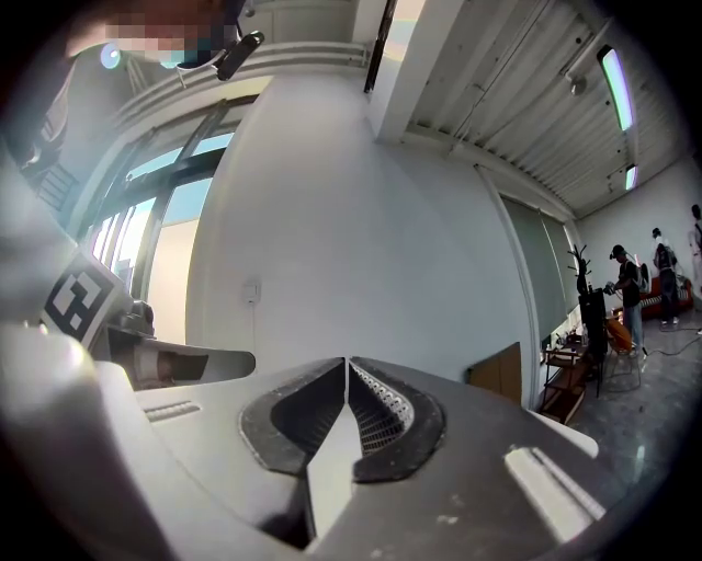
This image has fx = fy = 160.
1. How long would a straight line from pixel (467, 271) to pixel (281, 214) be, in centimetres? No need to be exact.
The distance is about 116 cm.
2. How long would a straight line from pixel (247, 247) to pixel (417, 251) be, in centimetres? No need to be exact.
The distance is about 91 cm.
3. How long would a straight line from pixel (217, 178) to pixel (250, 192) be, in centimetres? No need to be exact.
The distance is about 32 cm.
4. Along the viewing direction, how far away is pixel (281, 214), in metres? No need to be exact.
It's roughly 0.82 m from the lens.
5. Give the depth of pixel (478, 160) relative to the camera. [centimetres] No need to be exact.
Close to 122 cm.
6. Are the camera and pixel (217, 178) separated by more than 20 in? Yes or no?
Yes
